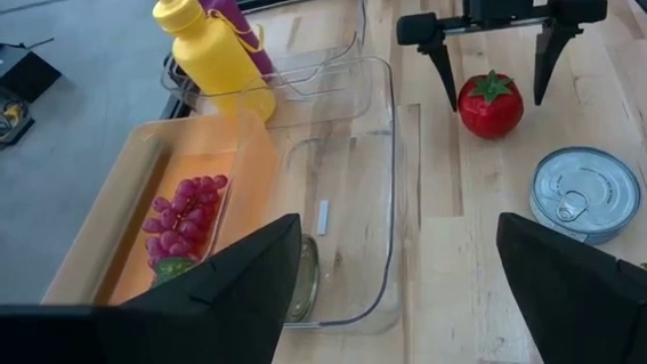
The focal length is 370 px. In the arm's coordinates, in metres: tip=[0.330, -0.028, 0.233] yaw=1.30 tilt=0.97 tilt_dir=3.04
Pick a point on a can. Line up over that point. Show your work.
Can: at (584, 192)
Spot straight below the gripper: (456, 347)
Offset right in the image ≈ 0.127 m
Offset up in the image ≈ 0.114 m
Image right, in the arm's axes = (cos(yaw), sin(yaw)) = (cos(1.30), sin(1.30)) = (0.267, 0.964)
Image up, in the arm's axes = (-sin(yaw), cos(yaw)) = (-0.964, 0.267)
Move = offset right × image right + offset up × image up = 0.127 × (0.267, 0.964) + 0.114 × (-0.964, 0.267) = (-0.076, 0.153) m
Target = tip + move = (0.330, -0.028) + (-0.076, 0.153) = (0.254, 0.125) m
Distance to move = √((-0.076)² + 0.153²) = 0.171 m
Lined up before moving (within 0.02 m)? 0.171 ≥ 0.02, so no
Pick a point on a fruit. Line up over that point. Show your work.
Fruit: at (491, 99)
Spot straight below the gripper: (456, 347)
Offset right in the image ≈ 0.065 m
Offset up in the image ≈ 0.210 m
Image right, in the arm's axes = (cos(yaw), sin(yaw)) = (cos(1.30), sin(1.30)) = (0.267, 0.964)
Image up, in the arm's axes = (-sin(yaw), cos(yaw)) = (-0.964, 0.267)
Move = offset right × image right + offset up × image up = 0.065 × (0.267, 0.964) + 0.210 × (-0.964, 0.267) = (-0.185, 0.119) m
Target = tip + move = (0.330, -0.028) + (-0.185, 0.119) = (0.145, 0.091) m
Distance to move = √((-0.185)² + 0.119²) = 0.220 m
Lined up before moving (within 0.02 m)? 0.220 ≥ 0.02, so no
